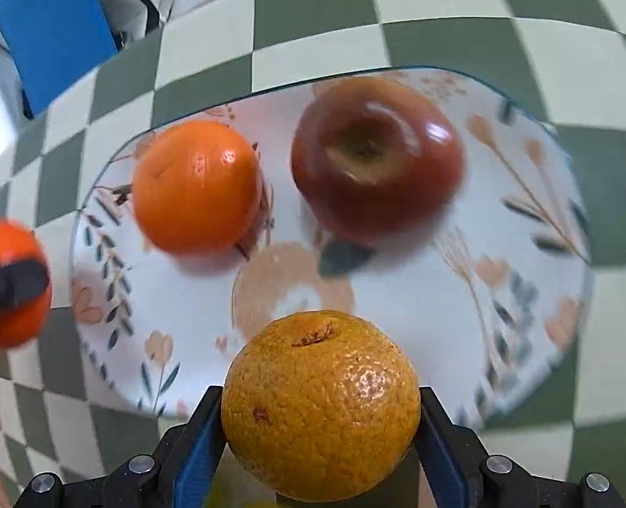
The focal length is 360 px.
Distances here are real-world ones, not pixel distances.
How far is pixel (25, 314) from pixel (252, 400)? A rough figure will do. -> 11 cm
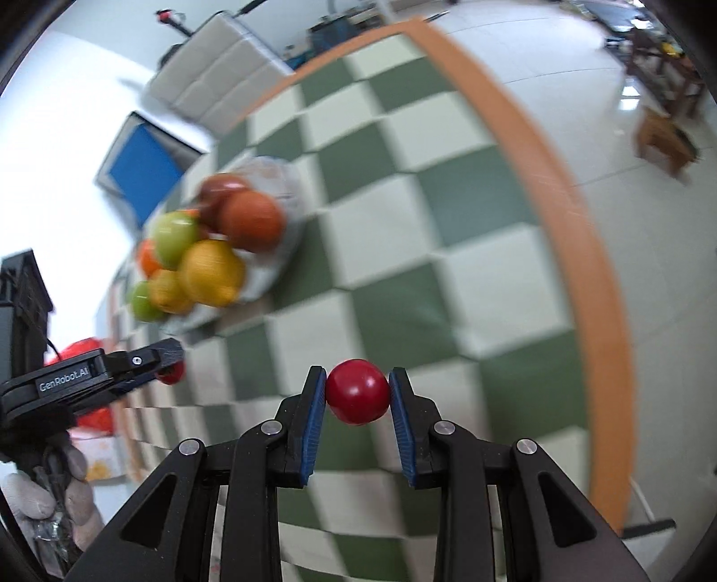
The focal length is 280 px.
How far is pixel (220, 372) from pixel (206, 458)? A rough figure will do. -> 26 cm
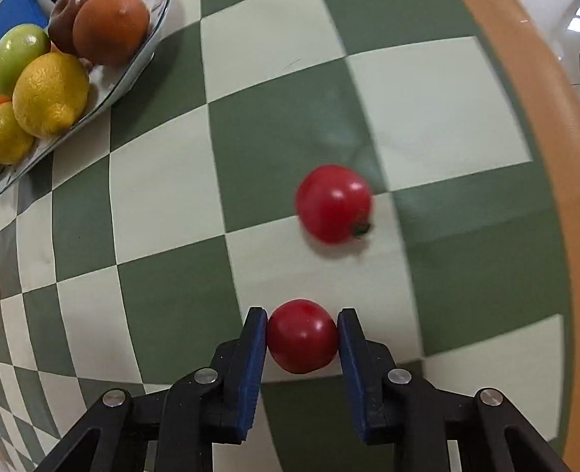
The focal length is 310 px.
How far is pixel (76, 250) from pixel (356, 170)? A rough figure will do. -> 20 cm
